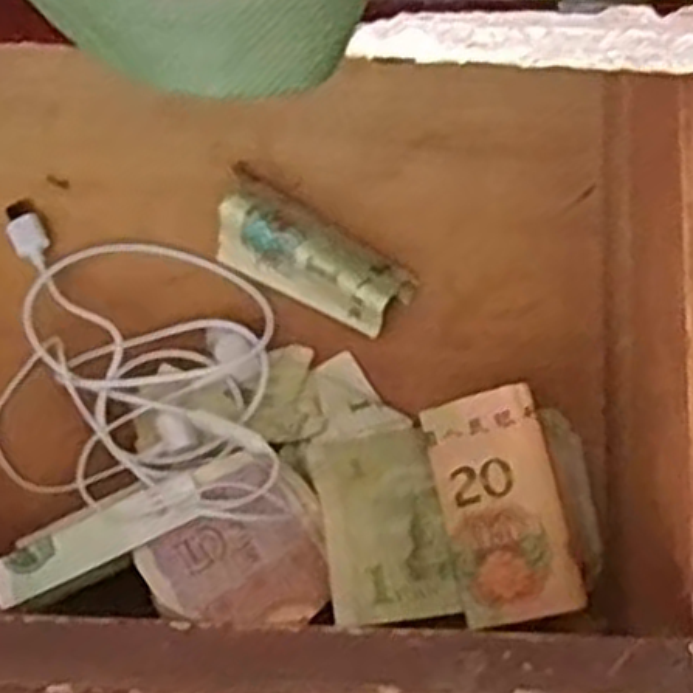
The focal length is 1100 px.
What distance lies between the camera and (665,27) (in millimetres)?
243

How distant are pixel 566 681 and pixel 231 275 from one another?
0.641 ft

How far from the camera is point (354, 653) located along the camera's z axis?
24.3cm

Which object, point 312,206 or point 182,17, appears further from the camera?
point 312,206

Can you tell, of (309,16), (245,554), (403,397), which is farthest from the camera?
(403,397)

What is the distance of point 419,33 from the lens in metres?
0.25

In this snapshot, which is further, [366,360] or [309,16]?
[366,360]

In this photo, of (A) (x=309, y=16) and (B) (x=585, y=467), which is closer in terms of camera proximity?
(A) (x=309, y=16)

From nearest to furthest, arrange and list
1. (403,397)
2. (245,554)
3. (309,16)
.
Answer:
(309,16) → (245,554) → (403,397)

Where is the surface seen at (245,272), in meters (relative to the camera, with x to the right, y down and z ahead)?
(-0.035, -0.026, 0.384)

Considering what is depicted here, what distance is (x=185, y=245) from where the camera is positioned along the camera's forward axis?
390 mm

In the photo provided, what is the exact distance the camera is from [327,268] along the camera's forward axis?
366 millimetres

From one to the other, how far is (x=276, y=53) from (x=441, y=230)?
0.639 feet

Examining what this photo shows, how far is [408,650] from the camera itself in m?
0.24

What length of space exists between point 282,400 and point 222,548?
5.6 centimetres

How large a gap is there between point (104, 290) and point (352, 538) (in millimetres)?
124

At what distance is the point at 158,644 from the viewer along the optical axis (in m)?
0.24

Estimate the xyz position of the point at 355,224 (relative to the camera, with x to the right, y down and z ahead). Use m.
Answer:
(0.003, -0.043, 0.390)

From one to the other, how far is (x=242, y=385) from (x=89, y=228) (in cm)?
8.1

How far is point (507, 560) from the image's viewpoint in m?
0.33

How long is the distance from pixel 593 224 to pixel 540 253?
2.2 centimetres

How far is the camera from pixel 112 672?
0.24 m

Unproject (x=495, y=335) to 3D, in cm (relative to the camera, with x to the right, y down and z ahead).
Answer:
(5.1, -0.4, 37.6)
